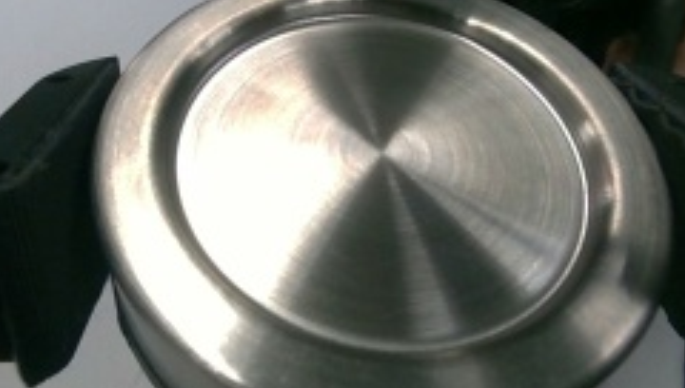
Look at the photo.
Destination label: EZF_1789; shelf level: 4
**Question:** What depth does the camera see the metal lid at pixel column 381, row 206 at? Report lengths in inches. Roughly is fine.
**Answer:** 3 inches

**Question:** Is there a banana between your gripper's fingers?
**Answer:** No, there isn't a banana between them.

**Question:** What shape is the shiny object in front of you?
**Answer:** It is round, with a raised circular rim.

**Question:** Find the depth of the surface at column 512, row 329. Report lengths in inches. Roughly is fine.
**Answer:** 3 inches

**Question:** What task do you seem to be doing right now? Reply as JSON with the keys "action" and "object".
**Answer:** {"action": "gripping or positioning to grip", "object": "round metal object"}

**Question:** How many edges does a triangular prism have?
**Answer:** A triangular prism has nine edges.

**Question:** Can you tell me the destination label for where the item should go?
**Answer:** The destination label is EZF_1789.

